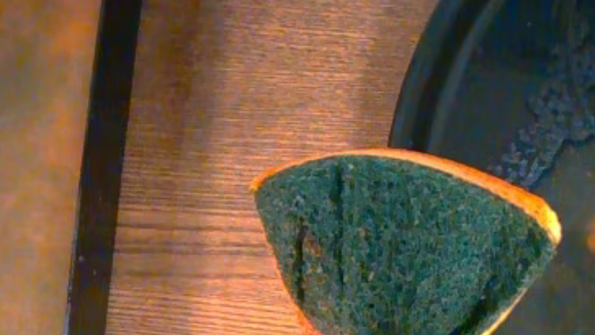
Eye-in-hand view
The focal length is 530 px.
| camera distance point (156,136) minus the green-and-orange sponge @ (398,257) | 16.2 cm |
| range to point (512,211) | 9.0 cm |
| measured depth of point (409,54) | 23.3 cm |
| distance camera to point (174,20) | 25.3 cm |
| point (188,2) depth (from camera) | 25.2 cm |
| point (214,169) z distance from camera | 24.5 cm |
